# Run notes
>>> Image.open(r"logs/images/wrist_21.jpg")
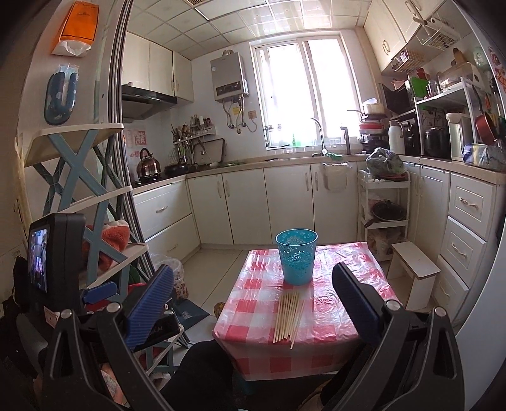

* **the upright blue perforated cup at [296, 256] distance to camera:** 0.56 m
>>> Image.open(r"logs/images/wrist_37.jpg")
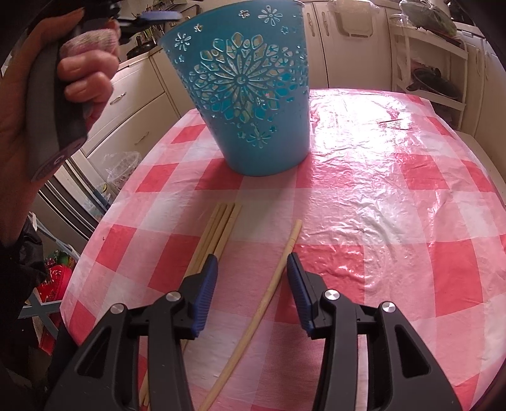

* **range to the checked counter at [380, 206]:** 0.13 m
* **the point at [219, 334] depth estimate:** 0.11 m
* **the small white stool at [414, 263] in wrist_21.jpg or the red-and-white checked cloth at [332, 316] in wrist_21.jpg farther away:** the small white stool
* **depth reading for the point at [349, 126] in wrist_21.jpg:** 1.74 m
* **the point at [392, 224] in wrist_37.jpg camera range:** 0.12 m
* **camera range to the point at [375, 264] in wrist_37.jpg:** 0.11 m
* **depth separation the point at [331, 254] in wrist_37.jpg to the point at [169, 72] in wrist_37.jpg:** 0.89 m
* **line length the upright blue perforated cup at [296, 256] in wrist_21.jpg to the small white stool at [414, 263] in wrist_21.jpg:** 0.76 m
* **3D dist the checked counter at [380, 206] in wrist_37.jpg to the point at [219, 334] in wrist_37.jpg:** 0.15 m
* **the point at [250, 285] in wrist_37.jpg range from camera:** 0.12 m
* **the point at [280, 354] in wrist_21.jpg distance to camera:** 0.38 m
